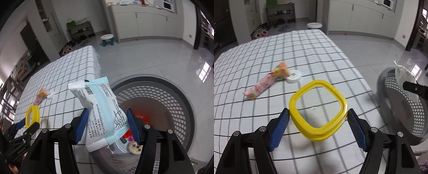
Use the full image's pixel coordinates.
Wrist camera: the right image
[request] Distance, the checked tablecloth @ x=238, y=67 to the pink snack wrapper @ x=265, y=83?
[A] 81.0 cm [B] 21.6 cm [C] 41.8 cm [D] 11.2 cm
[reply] [B] 21.6 cm
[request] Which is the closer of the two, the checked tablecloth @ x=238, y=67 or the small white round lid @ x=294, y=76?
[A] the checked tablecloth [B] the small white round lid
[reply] [B] the small white round lid
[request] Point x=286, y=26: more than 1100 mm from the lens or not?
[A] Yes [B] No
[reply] [A] Yes
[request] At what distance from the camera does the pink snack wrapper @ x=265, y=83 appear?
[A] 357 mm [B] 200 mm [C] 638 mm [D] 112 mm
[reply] [B] 200 mm
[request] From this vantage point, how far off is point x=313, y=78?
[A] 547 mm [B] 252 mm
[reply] [B] 252 mm
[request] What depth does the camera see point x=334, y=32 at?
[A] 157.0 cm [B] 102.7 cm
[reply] [A] 157.0 cm
